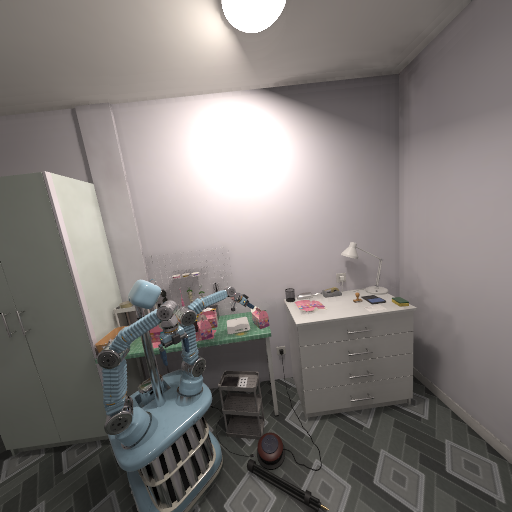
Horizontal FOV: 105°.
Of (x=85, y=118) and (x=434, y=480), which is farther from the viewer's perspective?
(x=85, y=118)

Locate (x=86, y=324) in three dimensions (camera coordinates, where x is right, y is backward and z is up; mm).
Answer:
(-1138, -1317, -460)

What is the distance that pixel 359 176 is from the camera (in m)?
1.627

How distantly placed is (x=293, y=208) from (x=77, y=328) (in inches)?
70.34

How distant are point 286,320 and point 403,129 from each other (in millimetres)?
1832

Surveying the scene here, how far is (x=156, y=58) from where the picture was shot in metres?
1.134

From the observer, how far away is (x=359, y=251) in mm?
1728

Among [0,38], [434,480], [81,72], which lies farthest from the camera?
[81,72]

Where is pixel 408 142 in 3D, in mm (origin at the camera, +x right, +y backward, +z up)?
(1175, -1511, 875)

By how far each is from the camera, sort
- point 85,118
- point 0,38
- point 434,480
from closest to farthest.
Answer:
point 0,38 → point 434,480 → point 85,118

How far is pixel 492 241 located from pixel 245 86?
184.3 centimetres

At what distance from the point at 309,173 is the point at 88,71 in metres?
1.557

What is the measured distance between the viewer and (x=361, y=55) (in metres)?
1.296

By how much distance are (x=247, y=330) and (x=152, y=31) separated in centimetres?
179.2

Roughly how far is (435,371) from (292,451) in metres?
1.245

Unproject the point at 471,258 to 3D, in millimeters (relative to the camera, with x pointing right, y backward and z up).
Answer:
(1296, -1179, -15)

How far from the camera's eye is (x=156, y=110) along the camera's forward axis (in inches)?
58.51

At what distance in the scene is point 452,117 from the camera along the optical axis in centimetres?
118.5

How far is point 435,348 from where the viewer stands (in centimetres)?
150.3

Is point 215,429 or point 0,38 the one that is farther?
point 215,429

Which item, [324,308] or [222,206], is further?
[222,206]

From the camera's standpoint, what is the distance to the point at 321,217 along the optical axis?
1667mm

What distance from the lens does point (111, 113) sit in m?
1.456
